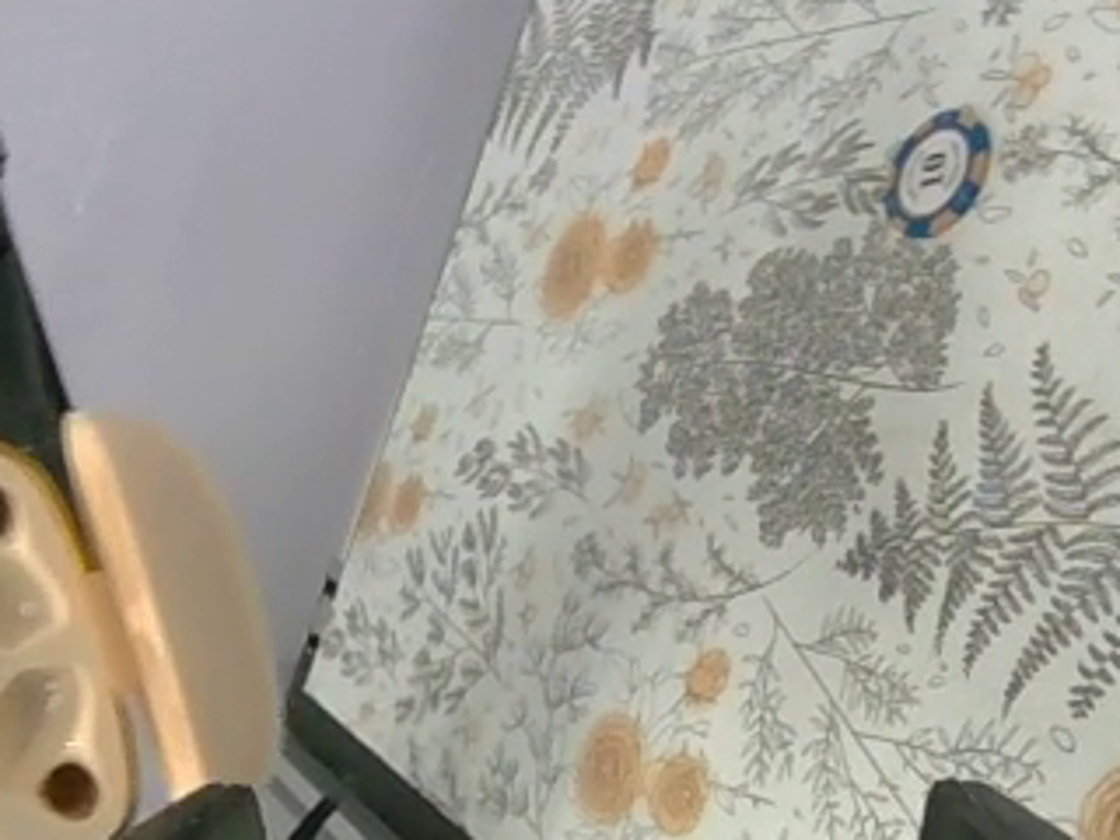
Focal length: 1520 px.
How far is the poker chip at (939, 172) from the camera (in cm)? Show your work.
Actual span ≈ 3.7 cm
Endpoints: (894, 218), (985, 127)
Span in pixels = sqrt((985 - 894)^2 + (218 - 127)^2) = 129 px
Distance from the camera = focal length * actual span / span in pixels = 1520 * 3.7 / 129 = 43.6 cm
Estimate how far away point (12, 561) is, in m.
0.180
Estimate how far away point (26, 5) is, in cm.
68.0
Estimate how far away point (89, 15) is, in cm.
69.5
